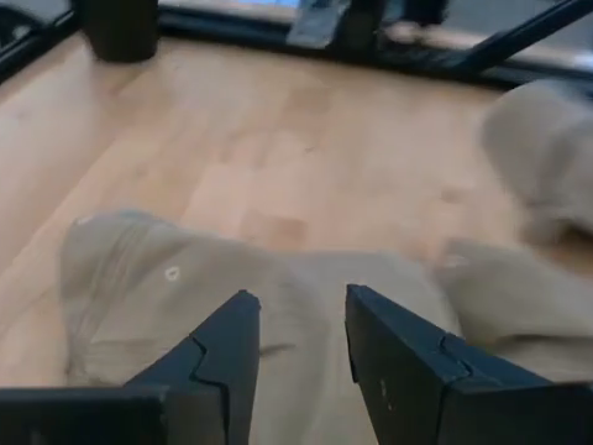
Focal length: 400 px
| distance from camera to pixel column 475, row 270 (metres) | 0.238 |
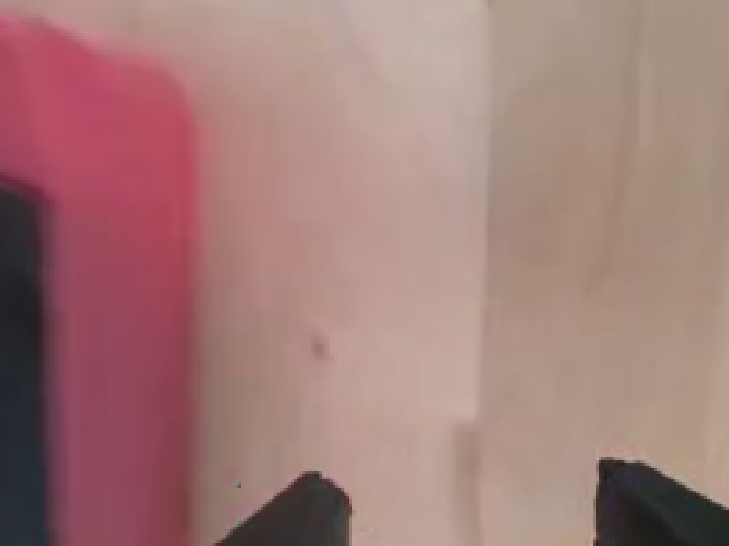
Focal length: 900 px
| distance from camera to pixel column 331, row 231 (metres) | 0.192 |
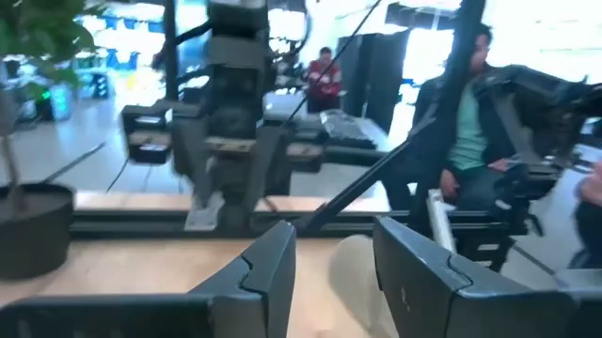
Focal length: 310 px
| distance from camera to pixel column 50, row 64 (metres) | 0.321 |
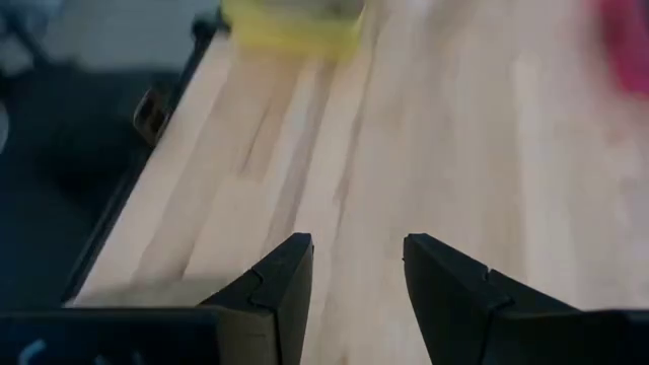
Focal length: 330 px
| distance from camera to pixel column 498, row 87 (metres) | 0.431 |
